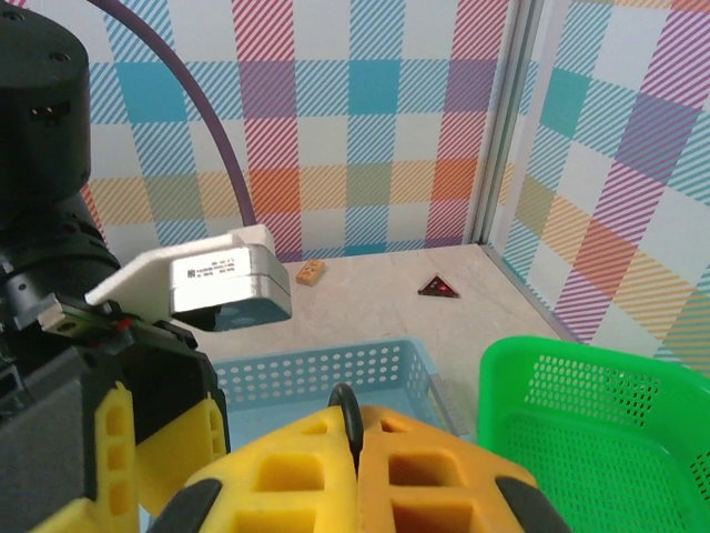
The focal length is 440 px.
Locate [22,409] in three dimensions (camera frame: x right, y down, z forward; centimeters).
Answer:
(-10.1, 4.4, 13.3)

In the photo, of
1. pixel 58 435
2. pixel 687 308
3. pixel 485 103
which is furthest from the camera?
pixel 485 103

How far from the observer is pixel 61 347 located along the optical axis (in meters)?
0.165

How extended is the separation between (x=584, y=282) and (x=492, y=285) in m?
0.151

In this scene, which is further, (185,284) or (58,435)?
(185,284)

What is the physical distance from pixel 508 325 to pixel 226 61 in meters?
0.592

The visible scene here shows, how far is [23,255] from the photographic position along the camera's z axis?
0.599 ft

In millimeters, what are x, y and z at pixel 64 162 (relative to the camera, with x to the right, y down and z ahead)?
(-117, -43, 178)

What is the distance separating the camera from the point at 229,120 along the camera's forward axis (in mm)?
701

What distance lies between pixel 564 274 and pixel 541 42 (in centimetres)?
37.6

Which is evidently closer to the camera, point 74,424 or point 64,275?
point 74,424

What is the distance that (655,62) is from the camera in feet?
1.682

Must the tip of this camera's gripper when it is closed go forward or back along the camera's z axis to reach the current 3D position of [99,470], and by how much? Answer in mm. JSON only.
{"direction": "forward", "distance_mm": 35}

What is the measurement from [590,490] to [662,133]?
1.362ft

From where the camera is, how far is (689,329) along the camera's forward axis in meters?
0.504

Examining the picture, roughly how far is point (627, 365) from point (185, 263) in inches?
19.80

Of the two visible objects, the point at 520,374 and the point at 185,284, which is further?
the point at 520,374

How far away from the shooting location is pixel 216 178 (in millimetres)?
750

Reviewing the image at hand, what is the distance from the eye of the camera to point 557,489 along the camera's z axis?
0.457 metres

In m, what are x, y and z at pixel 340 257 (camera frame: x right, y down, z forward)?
(-0.020, -0.023, 0.901)

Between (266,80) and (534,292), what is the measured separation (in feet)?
1.907

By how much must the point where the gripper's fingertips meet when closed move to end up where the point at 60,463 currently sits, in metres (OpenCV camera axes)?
(-0.085, 0.021, 0.032)

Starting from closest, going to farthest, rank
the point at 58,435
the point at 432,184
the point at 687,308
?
the point at 58,435, the point at 687,308, the point at 432,184

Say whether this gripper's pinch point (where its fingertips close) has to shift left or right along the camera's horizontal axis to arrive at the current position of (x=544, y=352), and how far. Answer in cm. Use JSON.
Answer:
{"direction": "right", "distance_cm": 22.6}

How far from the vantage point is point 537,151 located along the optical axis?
0.738 metres

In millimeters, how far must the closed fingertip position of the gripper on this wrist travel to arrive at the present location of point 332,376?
452

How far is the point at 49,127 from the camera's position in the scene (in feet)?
0.530
